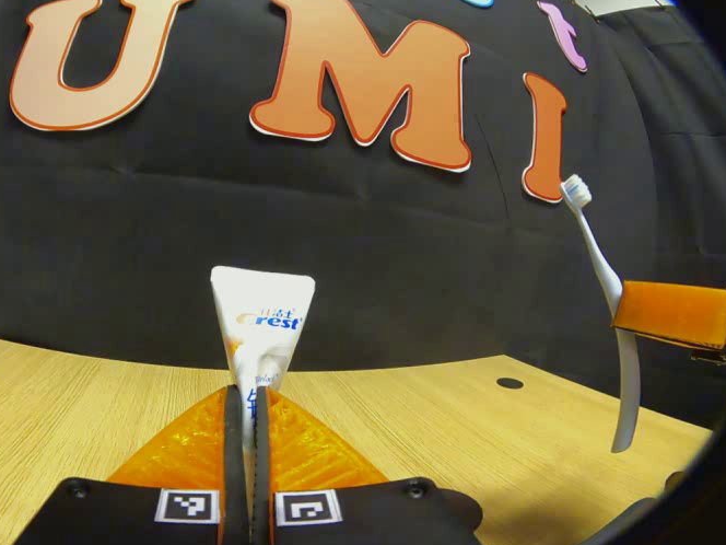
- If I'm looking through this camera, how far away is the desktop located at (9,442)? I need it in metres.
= 0.183
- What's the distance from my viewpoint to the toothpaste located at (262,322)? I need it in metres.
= 0.147
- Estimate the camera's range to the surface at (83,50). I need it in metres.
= 0.319
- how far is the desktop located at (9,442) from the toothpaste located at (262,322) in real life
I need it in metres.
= 0.367
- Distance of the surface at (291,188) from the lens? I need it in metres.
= 0.499
